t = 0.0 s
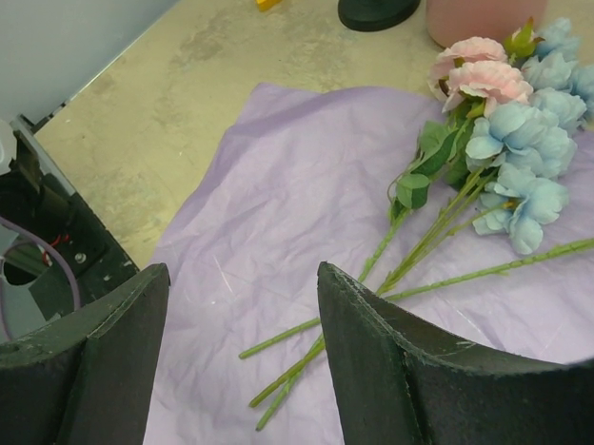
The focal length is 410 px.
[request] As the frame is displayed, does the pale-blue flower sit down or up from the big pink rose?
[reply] down
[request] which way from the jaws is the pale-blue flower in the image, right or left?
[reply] right
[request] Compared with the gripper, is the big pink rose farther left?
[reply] no
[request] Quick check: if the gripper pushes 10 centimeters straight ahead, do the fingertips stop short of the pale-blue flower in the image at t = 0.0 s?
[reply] yes
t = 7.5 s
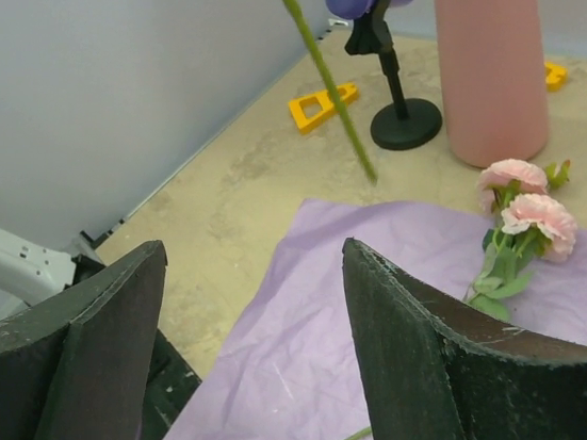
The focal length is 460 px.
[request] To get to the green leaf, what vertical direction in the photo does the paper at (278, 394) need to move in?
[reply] up
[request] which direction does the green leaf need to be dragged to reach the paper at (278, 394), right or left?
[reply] left
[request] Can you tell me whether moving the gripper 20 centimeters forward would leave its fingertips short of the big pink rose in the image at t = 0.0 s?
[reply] yes
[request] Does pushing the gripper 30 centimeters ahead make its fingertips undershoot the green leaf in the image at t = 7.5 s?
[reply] no
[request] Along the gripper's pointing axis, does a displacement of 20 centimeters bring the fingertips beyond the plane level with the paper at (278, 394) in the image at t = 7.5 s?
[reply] yes
